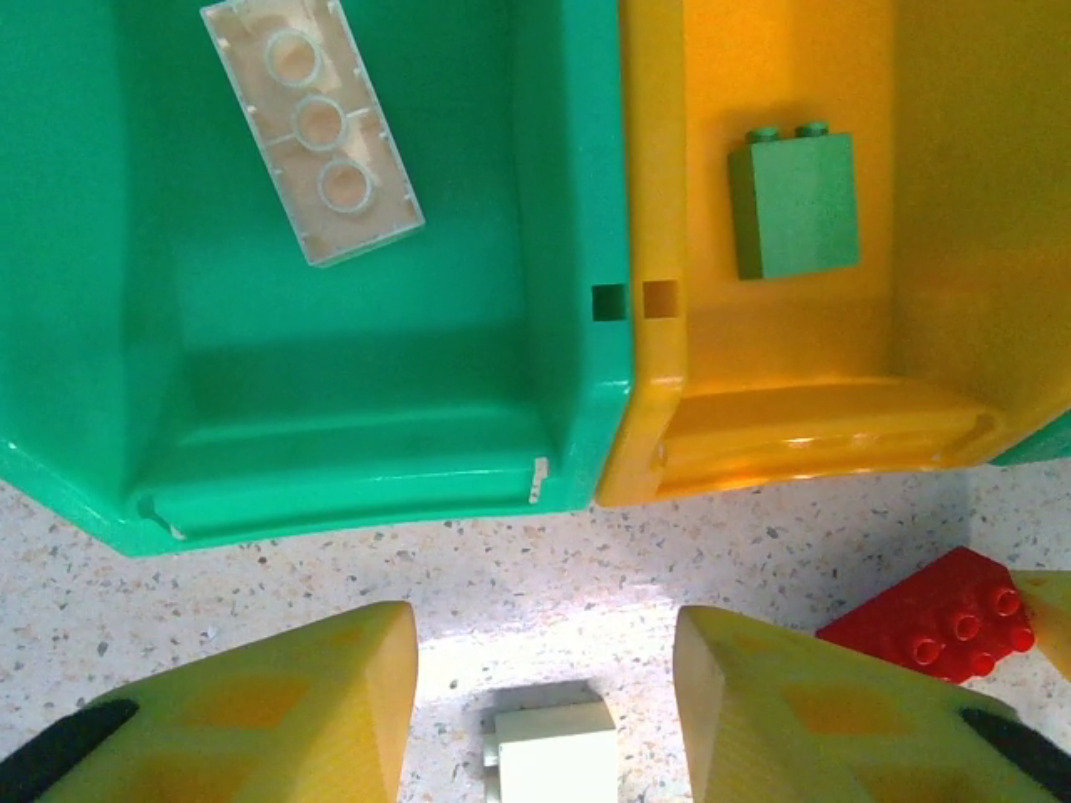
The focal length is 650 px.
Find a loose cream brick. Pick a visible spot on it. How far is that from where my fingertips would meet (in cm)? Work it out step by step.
Where the fingertips would meet: pixel (544, 639), depth ≈ 9.3 cm
Loose cream brick: pixel (549, 748), depth ≈ 20.5 cm
Ahead = object depth − fingertip depth = 20.5 − 9.3 = 11.2 cm
Right of the fingertips ≈ 0.3 cm
Down from the fingertips ≈ 7.6 cm
Total distance = √(ahead² + right² + down²) = √(11.2² + 0.3² + 7.6²) = 13.5 cm
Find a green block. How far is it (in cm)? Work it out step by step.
Pixel: (792, 201)
Opposite edges: (787, 137), (801, 273)
Span in the image = √((801 − 787)² + (273 − 137)²) = 137 px
Real span ≈ 3.9 cm
Depth = focal length × real span ÷ span in the image = 650 × 3.9 ÷ 137 = 18.5 cm
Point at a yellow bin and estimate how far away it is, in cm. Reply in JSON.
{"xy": [937, 168], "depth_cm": 18.7}
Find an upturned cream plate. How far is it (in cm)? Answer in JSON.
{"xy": [313, 126], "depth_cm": 16.0}
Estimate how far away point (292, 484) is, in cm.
15.4
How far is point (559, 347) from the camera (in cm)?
14.6
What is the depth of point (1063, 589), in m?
0.213
